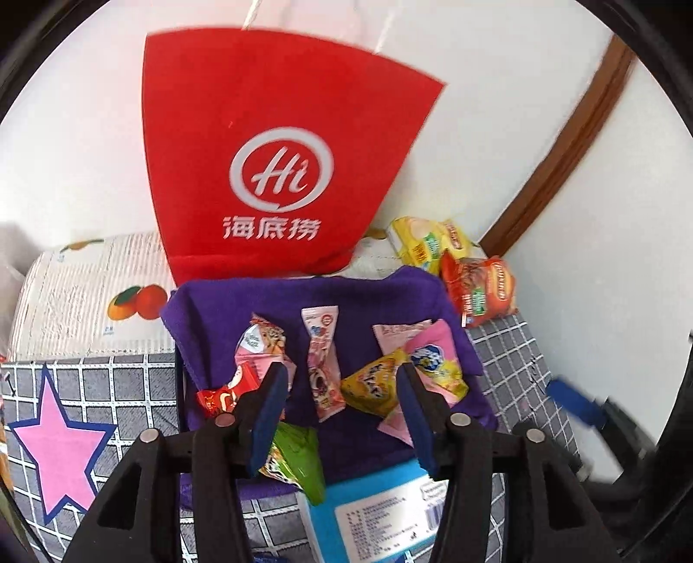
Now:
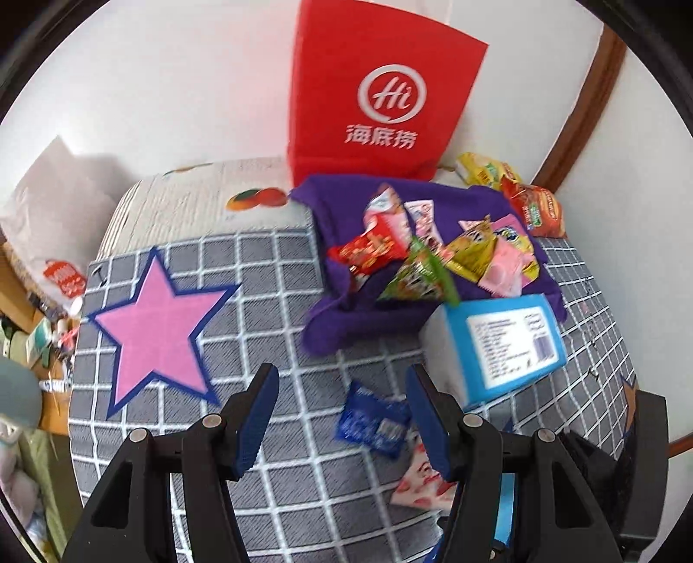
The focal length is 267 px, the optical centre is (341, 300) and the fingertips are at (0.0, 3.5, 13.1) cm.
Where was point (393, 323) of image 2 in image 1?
[262, 490]
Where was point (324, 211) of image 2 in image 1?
[192, 344]
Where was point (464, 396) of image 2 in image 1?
out of view
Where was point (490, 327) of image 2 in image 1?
[366, 512]
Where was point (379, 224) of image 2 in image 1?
[247, 376]
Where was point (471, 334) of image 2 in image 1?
[338, 526]
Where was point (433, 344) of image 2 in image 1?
[303, 516]
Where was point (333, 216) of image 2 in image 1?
[205, 347]
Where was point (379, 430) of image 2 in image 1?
out of view
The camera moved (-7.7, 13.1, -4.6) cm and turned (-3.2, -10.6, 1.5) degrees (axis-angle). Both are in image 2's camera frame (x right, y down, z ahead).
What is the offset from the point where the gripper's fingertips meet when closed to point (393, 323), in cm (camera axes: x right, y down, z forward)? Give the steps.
In image 1: (262, 490)
Lens distortion: too large to triangulate
Depth ≈ 22.6 cm
Right of the camera = (x − centre x) × depth ÷ focal length = (393 − 341) × 22.6 ÷ 267 = 4.4 cm
Down from the camera = (y − centre y) × depth ÷ focal length = (323 − 300) × 22.6 ÷ 267 = 1.9 cm
Offset = (right, down, depth) − fingertips = (4.4, 1.9, 22.6) − (0.0, 3.5, 13.1) = (4.4, -1.6, 9.5) cm
Between the fingers? no
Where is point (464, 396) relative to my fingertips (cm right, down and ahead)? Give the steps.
In image 1: out of view, so can't triangulate
Depth ≈ 17.8 cm
Right of the camera ≈ 9.4 cm
Down from the camera ≈ 7.3 cm
Offset = (right, down, depth) − fingertips = (9.4, 7.3, 17.8) − (0.0, 3.5, 13.1) = (9.4, 3.8, 4.7) cm
Between the fingers? no
